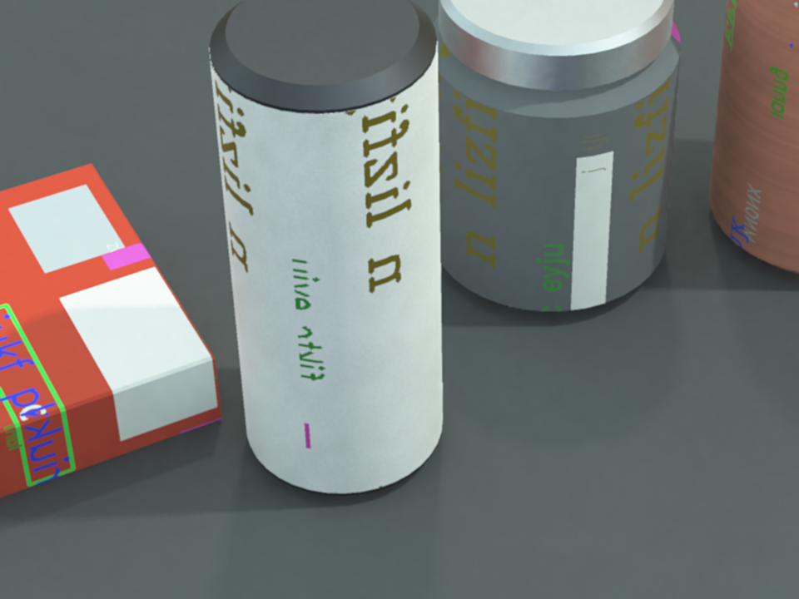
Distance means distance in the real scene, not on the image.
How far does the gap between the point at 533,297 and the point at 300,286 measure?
11.2 centimetres

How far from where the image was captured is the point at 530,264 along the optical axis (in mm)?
611

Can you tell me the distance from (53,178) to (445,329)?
0.408 feet

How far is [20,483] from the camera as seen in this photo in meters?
0.58

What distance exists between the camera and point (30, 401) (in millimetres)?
573

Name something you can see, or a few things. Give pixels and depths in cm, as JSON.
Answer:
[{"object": "can", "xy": [333, 235], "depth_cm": 51.3}]

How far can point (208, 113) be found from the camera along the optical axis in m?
0.70

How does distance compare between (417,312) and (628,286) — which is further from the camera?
(628,286)

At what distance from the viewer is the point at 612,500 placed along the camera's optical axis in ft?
1.89

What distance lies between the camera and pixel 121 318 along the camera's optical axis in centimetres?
59.7

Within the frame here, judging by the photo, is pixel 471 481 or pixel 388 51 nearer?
pixel 388 51

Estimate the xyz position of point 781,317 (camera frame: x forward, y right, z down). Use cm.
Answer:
(62.7, 10.9, 0.5)

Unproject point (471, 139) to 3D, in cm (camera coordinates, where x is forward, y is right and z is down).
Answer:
(59.2, 2.0, -4.3)

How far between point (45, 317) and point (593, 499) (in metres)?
0.16

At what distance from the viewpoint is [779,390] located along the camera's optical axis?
60.4cm

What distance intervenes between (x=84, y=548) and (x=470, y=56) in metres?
0.16

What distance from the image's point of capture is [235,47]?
501mm

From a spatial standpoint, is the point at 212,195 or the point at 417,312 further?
the point at 212,195
